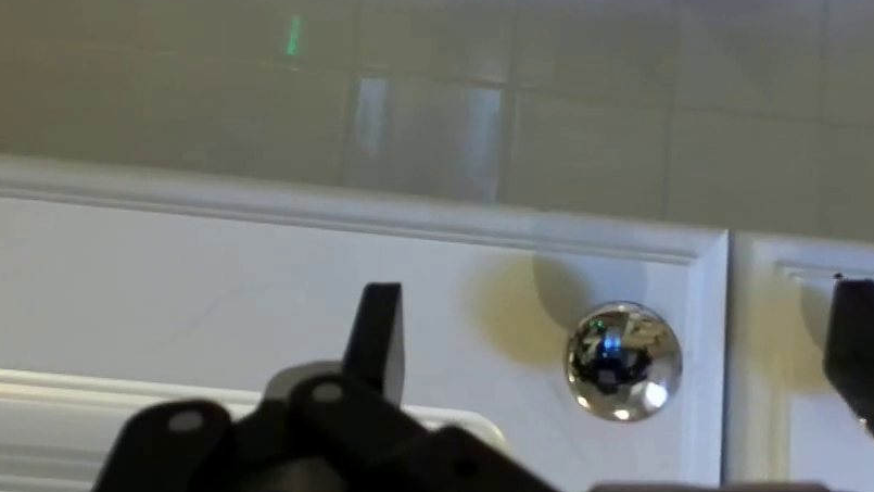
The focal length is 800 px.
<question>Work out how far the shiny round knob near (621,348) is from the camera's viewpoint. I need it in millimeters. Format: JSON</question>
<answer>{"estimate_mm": 221}</answer>
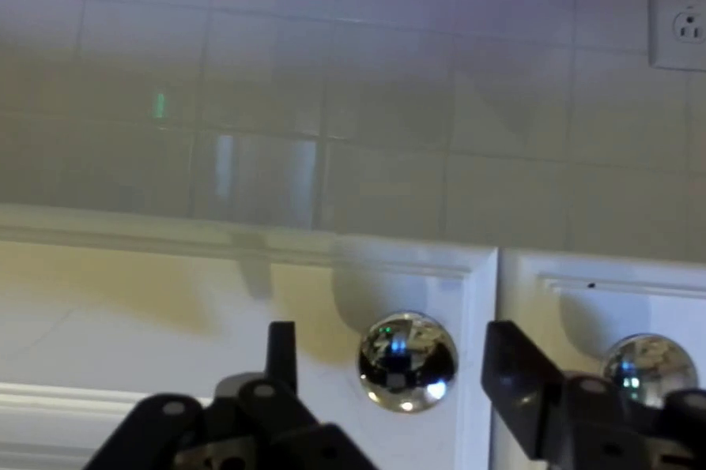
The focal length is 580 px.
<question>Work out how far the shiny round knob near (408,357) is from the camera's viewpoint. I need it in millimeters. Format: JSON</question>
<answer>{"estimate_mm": 191}</answer>
